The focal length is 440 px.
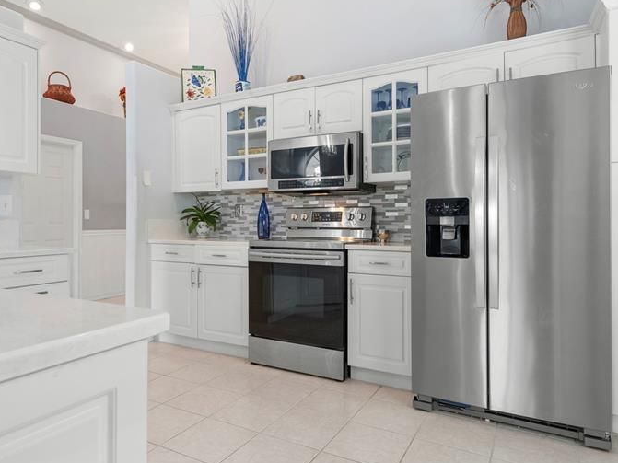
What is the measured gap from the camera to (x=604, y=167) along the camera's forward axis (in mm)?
2085

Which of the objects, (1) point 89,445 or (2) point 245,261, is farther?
(2) point 245,261

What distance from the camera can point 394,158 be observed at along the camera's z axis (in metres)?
3.03

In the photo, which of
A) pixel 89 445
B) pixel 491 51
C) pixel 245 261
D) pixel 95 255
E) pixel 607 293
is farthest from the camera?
pixel 95 255

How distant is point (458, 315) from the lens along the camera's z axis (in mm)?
2365

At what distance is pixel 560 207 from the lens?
2150 mm

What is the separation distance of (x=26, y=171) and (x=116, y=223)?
9.84 feet

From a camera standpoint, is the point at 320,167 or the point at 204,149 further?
the point at 204,149

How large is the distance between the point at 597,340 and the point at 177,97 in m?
3.66

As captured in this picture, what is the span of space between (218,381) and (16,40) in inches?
105

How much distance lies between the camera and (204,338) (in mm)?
3510

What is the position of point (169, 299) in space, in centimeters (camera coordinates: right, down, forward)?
(-118, 57, 365)

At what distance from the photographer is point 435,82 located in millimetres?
2883

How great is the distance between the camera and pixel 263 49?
3906 mm

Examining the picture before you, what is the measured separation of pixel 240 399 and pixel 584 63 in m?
2.73

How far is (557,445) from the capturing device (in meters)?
2.14

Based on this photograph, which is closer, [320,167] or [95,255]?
[320,167]

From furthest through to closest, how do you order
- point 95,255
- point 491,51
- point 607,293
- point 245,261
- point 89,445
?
point 95,255 > point 245,261 > point 491,51 > point 607,293 > point 89,445

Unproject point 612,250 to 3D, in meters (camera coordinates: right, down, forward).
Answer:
(1.45, 0.09, 2.18)

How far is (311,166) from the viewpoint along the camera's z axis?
3201 mm

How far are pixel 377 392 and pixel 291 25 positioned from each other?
3.05m

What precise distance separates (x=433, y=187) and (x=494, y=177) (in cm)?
31

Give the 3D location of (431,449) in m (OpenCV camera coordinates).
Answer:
(0.56, 1.00, 2.08)
